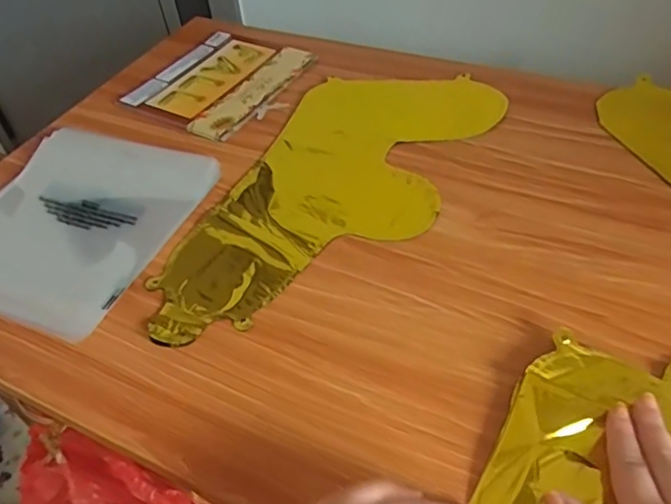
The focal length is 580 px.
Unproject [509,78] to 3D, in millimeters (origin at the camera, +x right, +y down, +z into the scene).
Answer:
(196, -195, 651)

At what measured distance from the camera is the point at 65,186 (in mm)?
565

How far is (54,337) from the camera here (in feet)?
1.43

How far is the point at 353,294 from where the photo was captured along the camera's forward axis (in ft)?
1.53

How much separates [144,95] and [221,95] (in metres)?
0.09

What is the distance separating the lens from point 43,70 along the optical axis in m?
1.57

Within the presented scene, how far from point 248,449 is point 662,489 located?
0.24 metres

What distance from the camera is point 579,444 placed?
0.37 m

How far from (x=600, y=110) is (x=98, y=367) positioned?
535 mm

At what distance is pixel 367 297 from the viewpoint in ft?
1.52

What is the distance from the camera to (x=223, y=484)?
1.178 feet

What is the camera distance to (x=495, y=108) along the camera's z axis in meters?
0.62

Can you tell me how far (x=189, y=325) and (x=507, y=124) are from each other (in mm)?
383

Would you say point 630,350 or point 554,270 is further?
point 554,270

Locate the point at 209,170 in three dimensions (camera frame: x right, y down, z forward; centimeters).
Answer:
(-12.1, -7.9, 55.8)

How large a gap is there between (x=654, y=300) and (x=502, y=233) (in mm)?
126

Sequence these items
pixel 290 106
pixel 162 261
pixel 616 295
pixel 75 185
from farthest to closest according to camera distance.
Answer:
pixel 290 106 > pixel 75 185 > pixel 162 261 > pixel 616 295

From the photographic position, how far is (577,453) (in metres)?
0.36

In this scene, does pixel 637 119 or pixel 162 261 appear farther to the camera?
pixel 637 119

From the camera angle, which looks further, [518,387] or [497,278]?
[497,278]

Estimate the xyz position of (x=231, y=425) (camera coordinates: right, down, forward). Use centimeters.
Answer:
(-7.0, 11.7, 39.0)

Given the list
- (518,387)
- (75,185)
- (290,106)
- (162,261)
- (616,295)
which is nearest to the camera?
(518,387)

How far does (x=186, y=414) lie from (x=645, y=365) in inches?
12.49
